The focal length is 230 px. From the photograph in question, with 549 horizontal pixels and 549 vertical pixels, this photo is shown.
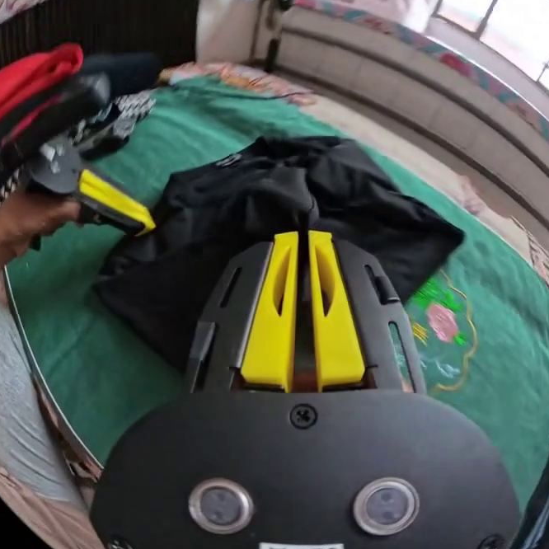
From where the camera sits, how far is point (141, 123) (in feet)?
1.81

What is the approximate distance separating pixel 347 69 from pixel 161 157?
1.30m

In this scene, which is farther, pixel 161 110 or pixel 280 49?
pixel 280 49

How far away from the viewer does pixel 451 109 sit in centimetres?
82.5

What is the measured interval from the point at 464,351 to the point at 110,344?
0.60 m

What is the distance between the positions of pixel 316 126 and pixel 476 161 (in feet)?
3.83

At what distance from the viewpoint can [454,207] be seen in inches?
20.26

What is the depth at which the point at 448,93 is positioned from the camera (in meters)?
0.77

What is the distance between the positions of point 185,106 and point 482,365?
1.06 m

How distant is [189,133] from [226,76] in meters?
0.45

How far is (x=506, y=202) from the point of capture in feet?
3.14

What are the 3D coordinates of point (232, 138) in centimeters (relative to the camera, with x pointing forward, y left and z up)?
(55.5, 12.4, 36.6)

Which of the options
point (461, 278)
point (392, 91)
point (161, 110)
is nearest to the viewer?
point (461, 278)

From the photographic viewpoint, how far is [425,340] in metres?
0.34

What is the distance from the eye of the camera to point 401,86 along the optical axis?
2.955 ft

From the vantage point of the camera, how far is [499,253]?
454 millimetres

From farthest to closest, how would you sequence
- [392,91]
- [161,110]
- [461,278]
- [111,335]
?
[392,91], [161,110], [461,278], [111,335]

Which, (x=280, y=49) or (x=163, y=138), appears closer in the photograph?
(x=163, y=138)

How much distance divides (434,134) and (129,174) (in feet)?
5.04

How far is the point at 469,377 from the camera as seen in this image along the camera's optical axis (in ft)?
1.00

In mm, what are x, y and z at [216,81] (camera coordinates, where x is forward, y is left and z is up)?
(691, 258, 739)

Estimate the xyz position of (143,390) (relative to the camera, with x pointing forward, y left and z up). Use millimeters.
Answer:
(283, 189, -167)

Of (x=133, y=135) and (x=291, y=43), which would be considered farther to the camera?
(x=291, y=43)
